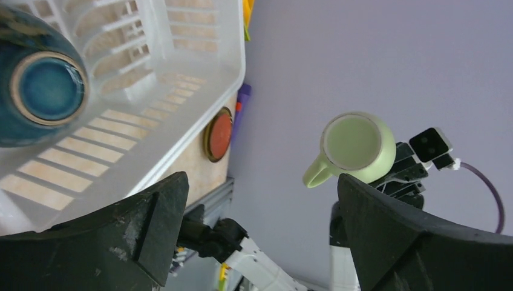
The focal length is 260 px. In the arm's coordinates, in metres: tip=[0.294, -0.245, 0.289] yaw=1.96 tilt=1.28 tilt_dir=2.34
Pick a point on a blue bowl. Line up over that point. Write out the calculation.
Blue bowl: at (43, 77)
Where the gripper would land: (19, 132)
Error right in the image ≈ 0.028 m
Error up in the image ≈ 0.036 m
Image right, in the arm's axes = (cos(yaw), sin(yaw)) = (cos(1.96), sin(1.96)) = (-0.379, 0.925)
Image up, in the arm's axes = (-sin(yaw), cos(yaw)) = (-0.925, -0.379)
Move = error right × image right + error up × image up = 0.028 × (-0.379, 0.925) + 0.036 × (-0.925, -0.379) = (-0.044, 0.012) m
Target = tip + move = (0.294, -0.245) + (-0.044, 0.012) = (0.250, -0.233) m
Length of the move = √((-0.044)² + 0.012²) = 0.046 m
Lined up already (within 0.02 m)? 0.046 ≥ 0.02, so no
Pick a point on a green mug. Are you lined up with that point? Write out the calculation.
Green mug: at (357, 154)
Where the gripper would land: (19, 132)
Error right in the image ≈ 0.116 m
Error up in the image ≈ -0.039 m
Image right, in the arm's axes = (cos(yaw), sin(yaw)) = (cos(1.96), sin(1.96)) = (-0.379, 0.925)
Image up, in the arm's axes = (-sin(yaw), cos(yaw)) = (-0.925, -0.379)
Move = error right × image right + error up × image up = 0.116 × (-0.379, 0.925) + (-0.039) × (-0.925, -0.379) = (-0.008, 0.122) m
Target = tip + move = (0.294, -0.245) + (-0.008, 0.122) = (0.286, -0.123) m
Length of the move = √((-0.008)² + 0.122²) = 0.122 m
Lined up (within 0.02 m)? 0.122 ≥ 0.02, so no
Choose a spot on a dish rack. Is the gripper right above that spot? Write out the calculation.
Dish rack: at (159, 46)
Where the gripper would land: (19, 132)
Error right in the image ≈ 0.250 m
Error up in the image ≈ 0.025 m
Image right, in the arm's axes = (cos(yaw), sin(yaw)) = (cos(1.96), sin(1.96)) = (-0.379, 0.925)
Image up, in the arm's axes = (-sin(yaw), cos(yaw)) = (-0.925, -0.379)
Move = error right × image right + error up × image up = 0.250 × (-0.379, 0.925) + 0.025 × (-0.925, -0.379) = (-0.118, 0.222) m
Target = tip + move = (0.294, -0.245) + (-0.118, 0.222) = (0.176, -0.023) m
Length of the move = √((-0.118)² + 0.222²) = 0.251 m
Lined up (within 0.02 m)? 0.251 ≥ 0.02, so no
